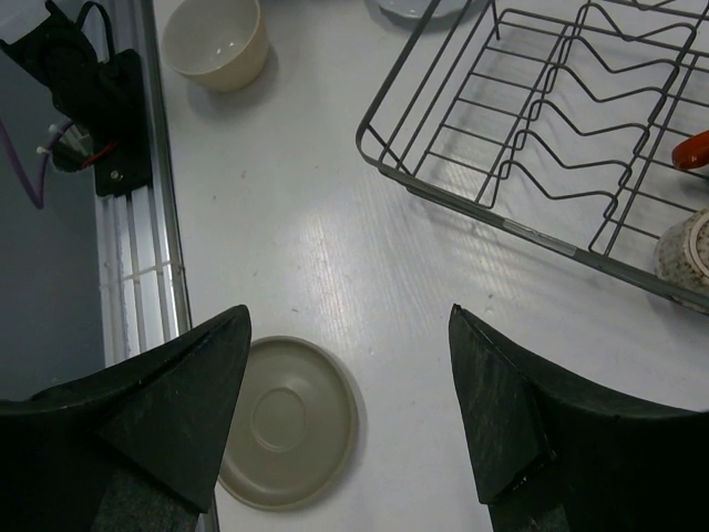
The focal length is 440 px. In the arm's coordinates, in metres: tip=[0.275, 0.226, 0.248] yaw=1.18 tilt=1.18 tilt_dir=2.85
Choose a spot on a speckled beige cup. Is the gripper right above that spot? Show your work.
Speckled beige cup: pixel (682, 246)
Going straight down, the gripper lands at: (426, 366)
Offset right in the image ≈ 0.181 m
Offset up in the image ≈ 0.072 m
Image right, in the arm's axes = (cos(yaw), sin(yaw)) = (cos(1.18), sin(1.18)) = (0.381, 0.925)
Image up, in the arm's axes = (-sin(yaw), cos(yaw)) = (-0.925, 0.381)
Move = offset right · image right + offset up · image up = 0.181 · (0.381, 0.925) + 0.072 · (-0.925, 0.381) = (0.002, 0.195) m
Target = tip + move = (0.275, 0.226) + (0.002, 0.195) = (0.277, 0.421) m
Length of the move = √(0.002² + 0.195²) = 0.195 m
Lined up (within 0.02 m)? 0.195 ≥ 0.02, so no
